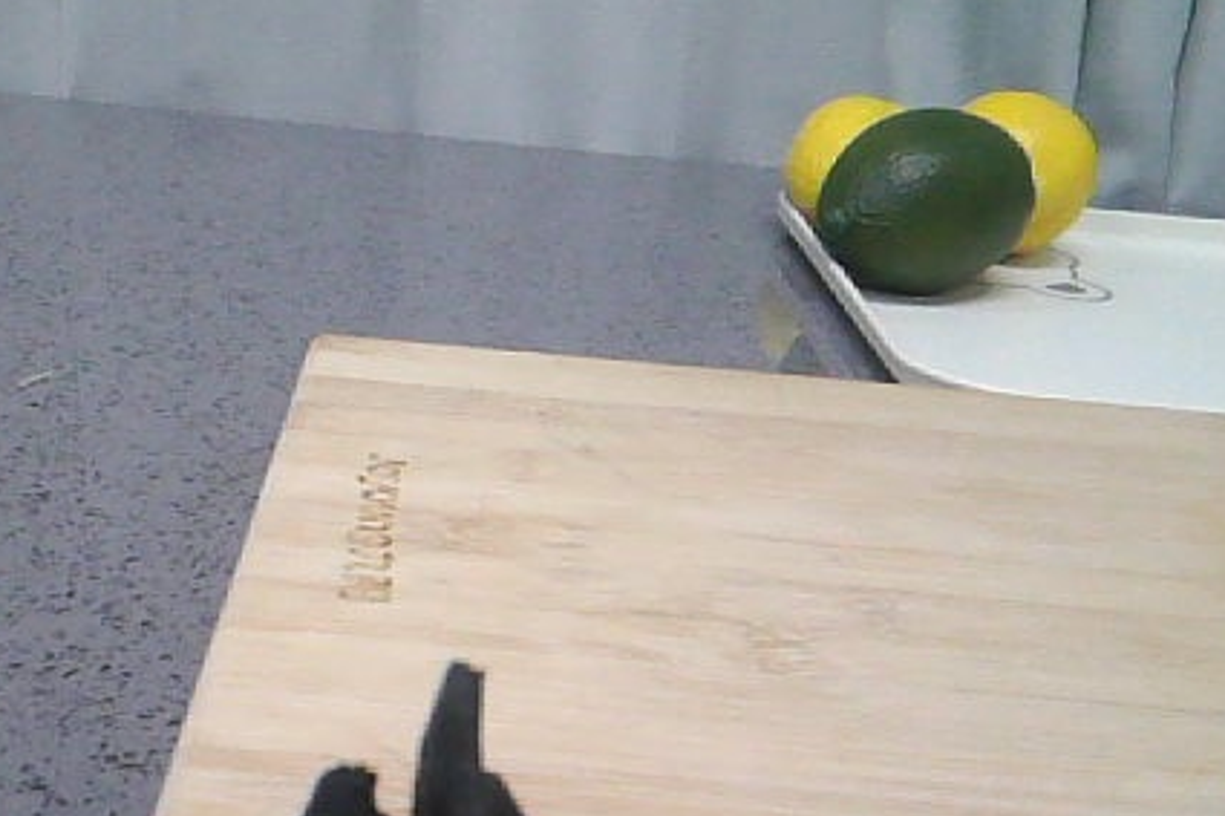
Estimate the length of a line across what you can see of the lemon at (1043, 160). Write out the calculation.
True size ~ 6.1 cm
Endpoints: (1019, 89), (1066, 226)
Size in pixels = sqrt((1066 - 1019)**2 + (226 - 89)**2) = 145 px
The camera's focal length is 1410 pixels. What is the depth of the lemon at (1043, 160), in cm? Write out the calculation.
Distance from the camera = focal length * true size / size in pixels = 1410 * 6.1 / 145 = 59.3 cm
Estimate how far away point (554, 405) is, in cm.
37.0
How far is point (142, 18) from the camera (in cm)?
73.2
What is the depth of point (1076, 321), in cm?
53.0
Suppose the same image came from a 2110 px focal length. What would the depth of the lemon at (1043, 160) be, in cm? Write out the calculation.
Distance from the camera = focal length * true size / size in pixels = 2110 * 6.1 / 145 = 88.8 cm
